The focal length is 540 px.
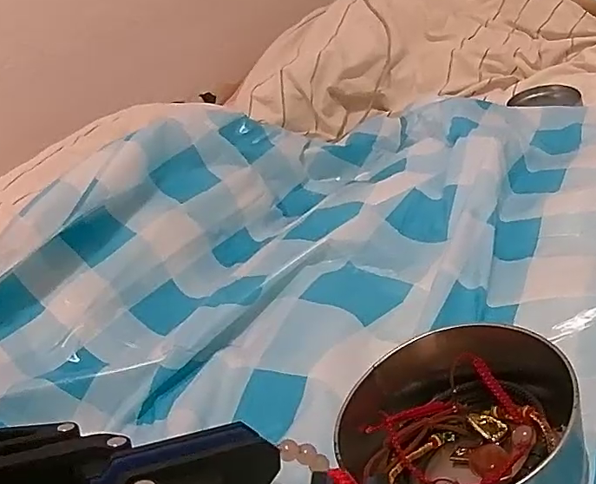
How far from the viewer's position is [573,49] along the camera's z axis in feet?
2.429

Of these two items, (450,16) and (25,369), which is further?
(450,16)

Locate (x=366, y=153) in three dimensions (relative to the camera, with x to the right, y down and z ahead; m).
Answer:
(0.081, -0.110, 0.643)

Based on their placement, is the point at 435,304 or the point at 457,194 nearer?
the point at 435,304

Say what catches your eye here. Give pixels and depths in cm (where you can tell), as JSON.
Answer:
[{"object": "round metal tin", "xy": [466, 465], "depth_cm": 19.4}, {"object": "pale pink bead bracelet", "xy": [301, 452]}]

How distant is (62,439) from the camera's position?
0.164 m

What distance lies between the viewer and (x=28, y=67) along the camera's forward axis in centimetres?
78.2

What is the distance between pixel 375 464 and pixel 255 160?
0.434m

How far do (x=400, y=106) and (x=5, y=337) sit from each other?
652 mm

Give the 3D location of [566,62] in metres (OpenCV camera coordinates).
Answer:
(0.398, -0.300, 0.722)

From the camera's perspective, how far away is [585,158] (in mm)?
454

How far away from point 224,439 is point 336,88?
706 mm

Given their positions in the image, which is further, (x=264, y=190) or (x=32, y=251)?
(x=264, y=190)

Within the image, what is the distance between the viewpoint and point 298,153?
634 mm

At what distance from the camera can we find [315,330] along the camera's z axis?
312 millimetres

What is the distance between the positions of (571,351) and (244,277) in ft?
0.834

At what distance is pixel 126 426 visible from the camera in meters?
0.359

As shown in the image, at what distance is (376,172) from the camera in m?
0.586
